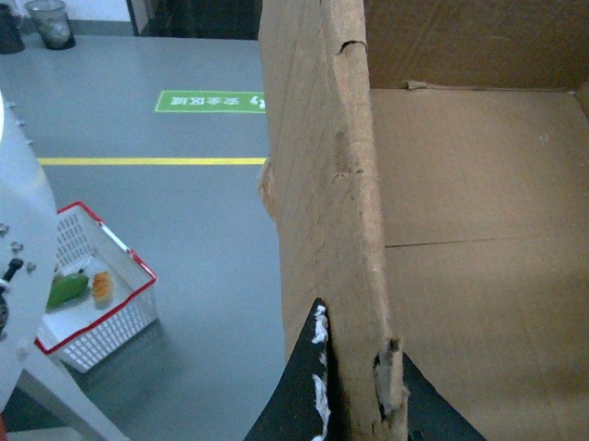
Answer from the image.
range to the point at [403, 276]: 11 inches
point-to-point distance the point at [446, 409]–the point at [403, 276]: 8 inches
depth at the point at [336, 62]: 3 inches
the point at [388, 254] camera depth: 10 inches
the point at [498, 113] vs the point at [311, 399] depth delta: 11 inches
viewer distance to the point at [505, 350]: 10 inches
